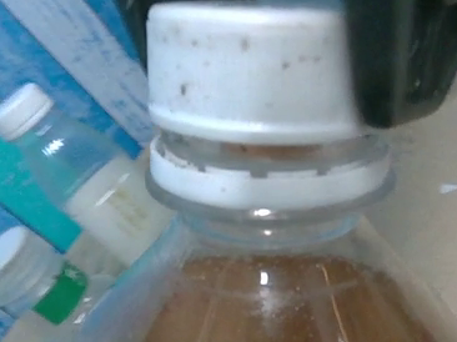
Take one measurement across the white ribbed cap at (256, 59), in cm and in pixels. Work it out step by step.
Physical size ≈ 1.4 cm
Opposite edges: (256, 6), (256, 144)
Size in the image = 144 - 6 = 138 px
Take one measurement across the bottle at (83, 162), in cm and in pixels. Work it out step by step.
Physical size ≈ 5.9 cm
Opposite edges: (51, 201), (105, 137)
Size in the image = sqrt((105 - 51)^2 + (201 - 137)^2) = 84 px
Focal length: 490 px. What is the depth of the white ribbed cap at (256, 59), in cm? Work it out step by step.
Depth = focal length * physical size / size in the image = 490 * 1.4 / 138 = 5.0 cm
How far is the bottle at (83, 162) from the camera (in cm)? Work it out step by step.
Depth = focal length * physical size / size in the image = 490 * 5.9 / 84 = 34.4 cm
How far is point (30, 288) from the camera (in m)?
0.25
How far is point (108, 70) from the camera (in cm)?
68.8
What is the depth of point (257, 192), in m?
0.05
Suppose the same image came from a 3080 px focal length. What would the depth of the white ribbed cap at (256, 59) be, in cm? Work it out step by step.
Depth = focal length * physical size / size in the image = 3080 * 1.4 / 138 = 31.2 cm
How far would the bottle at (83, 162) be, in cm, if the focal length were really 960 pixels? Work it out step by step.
Depth = focal length * physical size / size in the image = 960 * 5.9 / 84 = 67.4 cm
